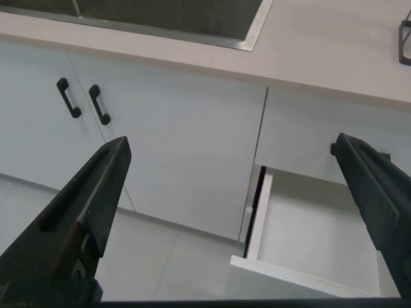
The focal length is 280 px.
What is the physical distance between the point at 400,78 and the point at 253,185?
343mm

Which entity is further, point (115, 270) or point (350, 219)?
point (115, 270)

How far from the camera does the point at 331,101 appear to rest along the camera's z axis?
0.404 metres

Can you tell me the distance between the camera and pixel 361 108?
0.395 meters

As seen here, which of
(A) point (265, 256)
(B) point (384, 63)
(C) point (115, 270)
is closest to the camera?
(B) point (384, 63)

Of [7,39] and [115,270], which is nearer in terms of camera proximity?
[7,39]

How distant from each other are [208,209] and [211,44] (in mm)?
457

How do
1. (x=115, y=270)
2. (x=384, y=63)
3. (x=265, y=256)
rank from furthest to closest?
1. (x=115, y=270)
2. (x=265, y=256)
3. (x=384, y=63)

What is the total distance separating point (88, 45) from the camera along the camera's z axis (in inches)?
17.76

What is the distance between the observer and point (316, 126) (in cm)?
44.6

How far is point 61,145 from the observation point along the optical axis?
0.746 metres

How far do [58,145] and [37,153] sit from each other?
12.2 cm

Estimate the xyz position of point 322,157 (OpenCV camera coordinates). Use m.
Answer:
(0.212, 0.007, 0.496)

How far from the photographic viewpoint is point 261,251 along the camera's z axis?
648 mm

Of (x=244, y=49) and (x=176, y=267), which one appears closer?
(x=244, y=49)

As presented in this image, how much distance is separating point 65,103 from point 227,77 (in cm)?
37.1

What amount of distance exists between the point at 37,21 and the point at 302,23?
0.477 meters

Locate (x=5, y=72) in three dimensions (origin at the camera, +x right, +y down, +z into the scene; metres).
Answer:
(-0.420, -0.172, 0.592)

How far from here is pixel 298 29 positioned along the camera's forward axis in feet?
1.619

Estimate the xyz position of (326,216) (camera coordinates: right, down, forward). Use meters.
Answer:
(0.314, 0.161, 0.705)

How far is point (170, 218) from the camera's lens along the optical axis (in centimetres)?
88.5

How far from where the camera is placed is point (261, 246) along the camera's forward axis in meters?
0.655

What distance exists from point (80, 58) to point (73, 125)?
0.215 metres
